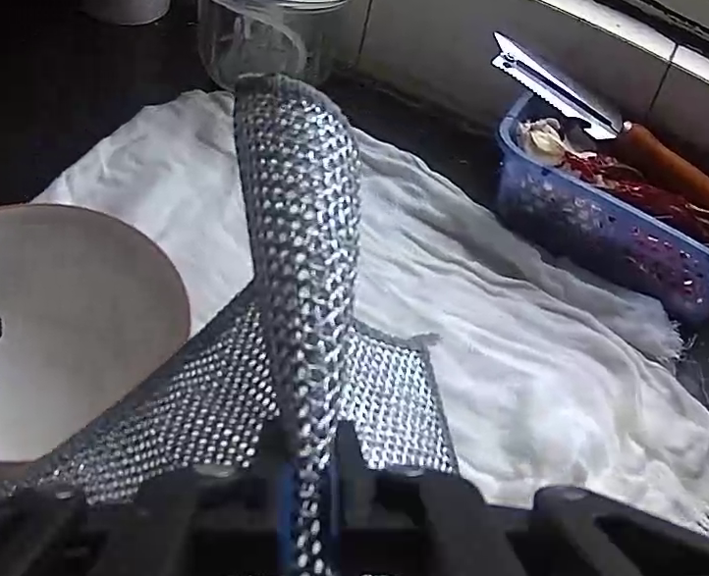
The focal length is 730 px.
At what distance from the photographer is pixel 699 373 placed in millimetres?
355

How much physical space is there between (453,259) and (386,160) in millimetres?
82

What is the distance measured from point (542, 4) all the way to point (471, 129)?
0.325ft

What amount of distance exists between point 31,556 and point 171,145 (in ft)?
1.161

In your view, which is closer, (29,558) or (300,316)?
(29,558)

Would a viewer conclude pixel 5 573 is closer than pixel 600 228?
Yes

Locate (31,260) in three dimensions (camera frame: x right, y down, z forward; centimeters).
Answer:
(-12.3, -1.0, 26.2)

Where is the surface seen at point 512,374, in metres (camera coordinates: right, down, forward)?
(0.072, 0.039, 0.327)

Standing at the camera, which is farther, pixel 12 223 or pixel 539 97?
pixel 539 97

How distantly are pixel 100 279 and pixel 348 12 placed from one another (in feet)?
1.000

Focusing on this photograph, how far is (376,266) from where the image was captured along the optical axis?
0.364 metres

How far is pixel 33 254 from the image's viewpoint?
262 mm

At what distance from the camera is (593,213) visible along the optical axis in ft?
1.198

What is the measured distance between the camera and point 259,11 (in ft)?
1.320

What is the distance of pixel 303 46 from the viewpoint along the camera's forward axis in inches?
16.67

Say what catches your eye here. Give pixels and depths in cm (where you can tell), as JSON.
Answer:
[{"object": "bowl", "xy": [54, 325], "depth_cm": 26.3}, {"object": "mesh scrubbing cloth", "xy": [299, 246]}]

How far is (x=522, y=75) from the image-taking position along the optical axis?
0.420 metres

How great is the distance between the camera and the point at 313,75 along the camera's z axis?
0.446 meters
